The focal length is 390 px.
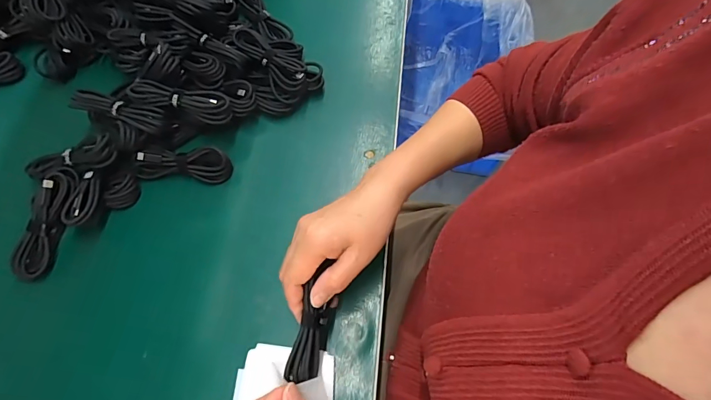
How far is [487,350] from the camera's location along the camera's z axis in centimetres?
22.2

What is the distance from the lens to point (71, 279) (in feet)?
1.390

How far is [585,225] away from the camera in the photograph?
7.98 inches

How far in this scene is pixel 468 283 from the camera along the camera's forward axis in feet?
0.804

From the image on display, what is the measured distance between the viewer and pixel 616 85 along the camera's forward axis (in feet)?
0.697

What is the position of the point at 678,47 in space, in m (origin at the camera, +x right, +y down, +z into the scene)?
(0.163, -0.077, 0.195)

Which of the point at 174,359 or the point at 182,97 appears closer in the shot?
the point at 174,359

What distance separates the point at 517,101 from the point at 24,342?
1.766ft

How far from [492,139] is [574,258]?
0.725ft

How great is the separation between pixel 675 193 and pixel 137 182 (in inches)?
18.61

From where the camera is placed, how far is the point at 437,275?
265mm

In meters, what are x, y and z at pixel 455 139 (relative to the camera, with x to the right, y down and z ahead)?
(0.096, -0.058, 0.372)

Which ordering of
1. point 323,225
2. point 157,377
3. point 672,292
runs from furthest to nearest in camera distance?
point 157,377 > point 323,225 > point 672,292

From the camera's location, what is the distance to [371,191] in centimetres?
33.6

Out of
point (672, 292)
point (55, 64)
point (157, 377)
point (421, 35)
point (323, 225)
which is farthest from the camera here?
point (421, 35)

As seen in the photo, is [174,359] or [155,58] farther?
[155,58]

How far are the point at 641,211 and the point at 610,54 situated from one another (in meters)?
0.110

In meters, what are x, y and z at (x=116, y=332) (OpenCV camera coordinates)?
(-0.240, 0.133, 0.389)

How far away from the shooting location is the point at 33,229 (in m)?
0.393

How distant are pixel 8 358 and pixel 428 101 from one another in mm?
1278

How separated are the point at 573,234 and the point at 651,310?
0.051 m

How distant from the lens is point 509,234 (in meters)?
0.233

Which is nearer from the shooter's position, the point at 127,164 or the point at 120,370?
the point at 120,370
